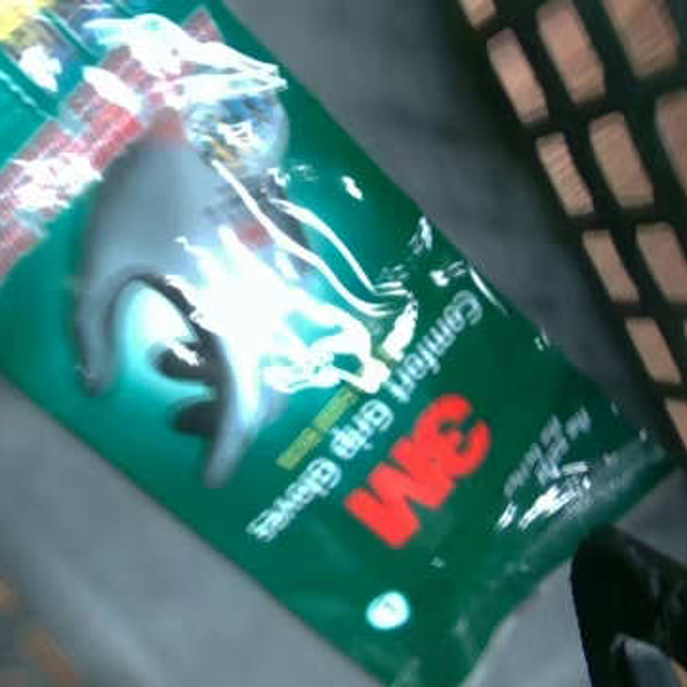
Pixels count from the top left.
Looking down the gripper's axis, the fingertips are behind the green pouch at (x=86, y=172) by 14.7 cm.
The alignment correction needed for the green pouch in the gripper frame is 5.9 cm left and 3.2 cm up.
